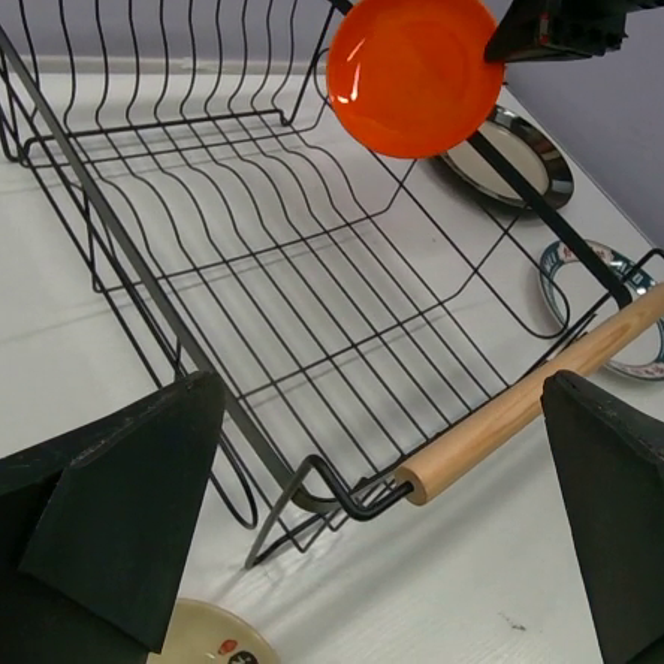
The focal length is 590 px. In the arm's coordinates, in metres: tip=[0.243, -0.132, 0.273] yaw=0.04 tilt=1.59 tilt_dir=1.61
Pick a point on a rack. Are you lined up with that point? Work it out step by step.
Rack: pixel (296, 263)
Where the gripper would land if lowered straight down: (222, 613)
Gap right in the image ≈ 0.014 m
Gap up in the image ≈ 0.297 m
Image right, in the arm's axes = (cos(yaw), sin(yaw)) = (cos(0.04), sin(0.04)) = (0.999, 0.040)
Image up, in the arm's axes = (-sin(yaw), cos(yaw)) = (-0.040, 0.999)
Move = gap right * image right + gap up * image up = 0.014 * (0.999, 0.040) + 0.297 * (-0.040, 0.999) = (0.002, 0.297) m
Goal = tip + move = (0.243, -0.132) + (0.002, 0.297) = (0.245, 0.165) m
Distance to move = sqrt(0.002^2 + 0.297^2) = 0.297 m
Lined up (within 0.02 m)? 0.297 >= 0.02, so no
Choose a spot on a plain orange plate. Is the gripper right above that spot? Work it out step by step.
Plain orange plate: pixel (412, 84)
Where the gripper would land if lowered straight down: (222, 613)
Gap right in the image ≈ 0.061 m
Gap up in the image ≈ 0.379 m
Image right, in the arm's axes = (cos(yaw), sin(yaw)) = (cos(0.04), sin(0.04)) = (0.999, 0.040)
Image up, in the arm's axes = (-sin(yaw), cos(yaw)) = (-0.040, 0.999)
Move = gap right * image right + gap up * image up = 0.061 * (0.999, 0.040) + 0.379 * (-0.040, 0.999) = (0.046, 0.381) m
Goal = tip + move = (0.243, -0.132) + (0.046, 0.381) = (0.289, 0.249) m
Distance to move = sqrt(0.046^2 + 0.381^2) = 0.384 m
Lined up (within 0.02 m)? 0.384 >= 0.02, so no
